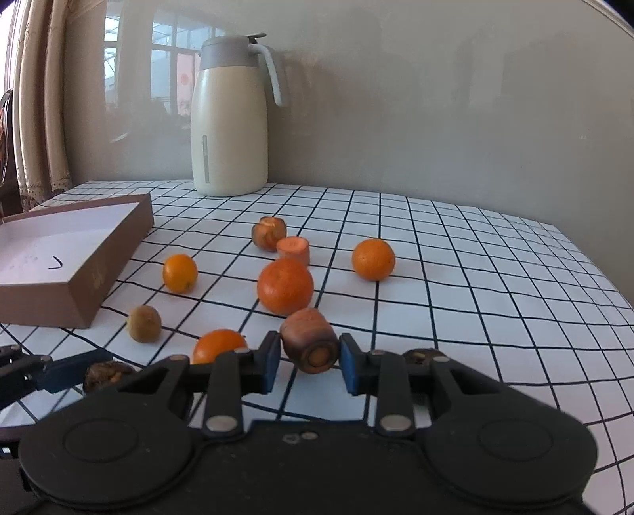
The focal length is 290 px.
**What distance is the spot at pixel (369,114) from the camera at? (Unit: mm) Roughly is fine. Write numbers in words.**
four hundred fifty-four millimetres

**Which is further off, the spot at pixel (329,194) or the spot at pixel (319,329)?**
the spot at pixel (329,194)

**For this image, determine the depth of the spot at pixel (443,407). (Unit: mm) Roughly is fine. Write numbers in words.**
sixty-seven millimetres

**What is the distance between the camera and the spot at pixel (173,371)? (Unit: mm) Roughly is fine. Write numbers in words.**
eighty millimetres

